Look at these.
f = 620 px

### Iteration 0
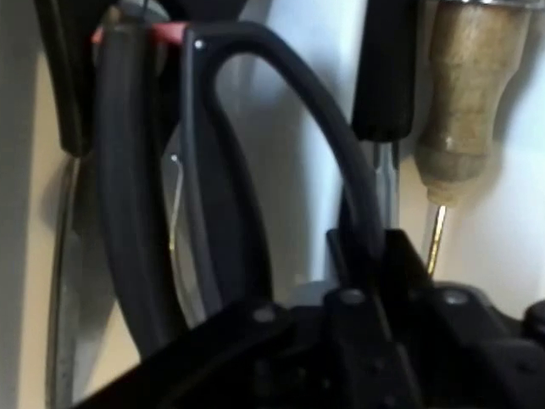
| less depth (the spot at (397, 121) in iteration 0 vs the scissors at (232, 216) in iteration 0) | scissors at (232, 216) in iteration 0 |
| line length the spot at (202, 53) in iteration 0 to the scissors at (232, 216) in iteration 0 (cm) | 4.0 |

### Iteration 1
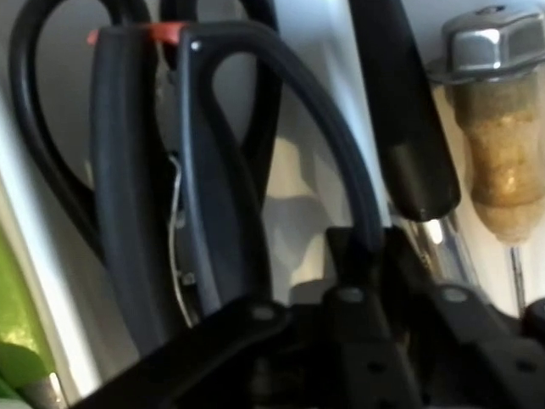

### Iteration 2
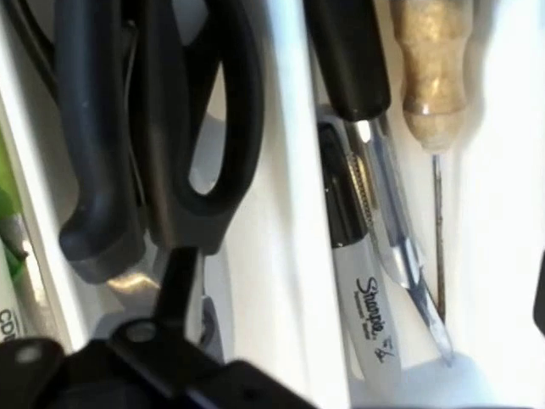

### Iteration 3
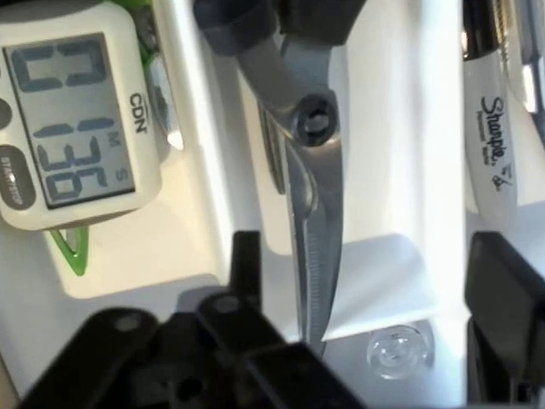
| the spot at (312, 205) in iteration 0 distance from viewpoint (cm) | 17.3 |

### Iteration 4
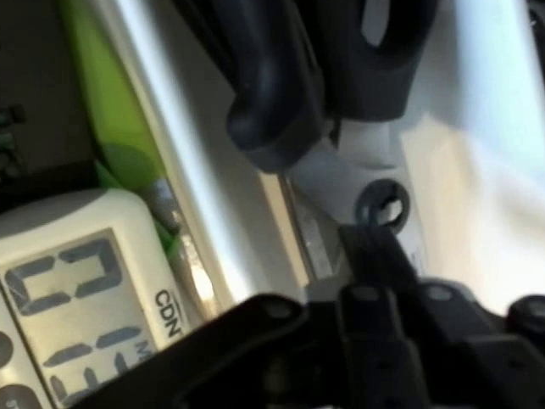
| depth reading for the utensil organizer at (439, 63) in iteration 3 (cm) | 22.9 |
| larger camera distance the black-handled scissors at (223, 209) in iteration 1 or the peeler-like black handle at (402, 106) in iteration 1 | peeler-like black handle |
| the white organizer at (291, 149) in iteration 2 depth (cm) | 22.0 |
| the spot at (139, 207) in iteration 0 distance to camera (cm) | 14.3 |
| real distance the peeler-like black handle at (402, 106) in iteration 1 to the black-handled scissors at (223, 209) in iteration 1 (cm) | 8.7 |
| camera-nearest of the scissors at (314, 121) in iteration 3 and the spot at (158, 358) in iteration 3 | spot at (158, 358) in iteration 3 |
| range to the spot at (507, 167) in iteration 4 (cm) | 18.7 |
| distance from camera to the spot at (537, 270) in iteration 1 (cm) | 25.2 |
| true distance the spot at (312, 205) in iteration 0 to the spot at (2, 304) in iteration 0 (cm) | 9.0 |
